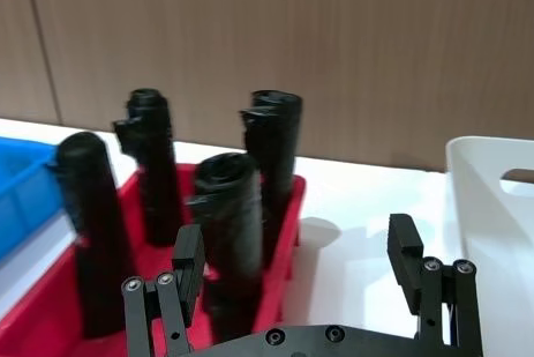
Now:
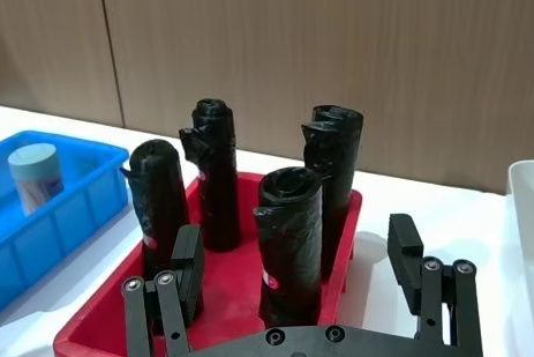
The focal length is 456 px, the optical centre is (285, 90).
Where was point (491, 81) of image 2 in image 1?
[430, 62]
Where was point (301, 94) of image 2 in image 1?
[244, 82]
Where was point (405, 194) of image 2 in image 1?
[349, 177]
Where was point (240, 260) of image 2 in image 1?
hidden
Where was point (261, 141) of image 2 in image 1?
[206, 132]
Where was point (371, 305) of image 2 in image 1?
[318, 292]
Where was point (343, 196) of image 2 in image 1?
[285, 182]
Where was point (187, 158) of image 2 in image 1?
[123, 152]
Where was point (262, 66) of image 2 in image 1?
[203, 55]
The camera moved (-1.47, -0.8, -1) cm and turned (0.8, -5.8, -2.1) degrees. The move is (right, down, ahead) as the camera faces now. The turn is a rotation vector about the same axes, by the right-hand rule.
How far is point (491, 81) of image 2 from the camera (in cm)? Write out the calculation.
Same point in image 1: (430, 62)
Lens distortion: small
With the camera's turn undone = (430, 62) rotated by (-0.8, 5.8, 2.1) degrees = (483, 74)
Parallax in x = 483 - 491 = -8 px, too small to triangulate
Estimated depth: about 52.7 cm
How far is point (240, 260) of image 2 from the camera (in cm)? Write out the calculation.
Same point in image 1: hidden, so can't triangulate
Estimated depth: about 46.3 cm
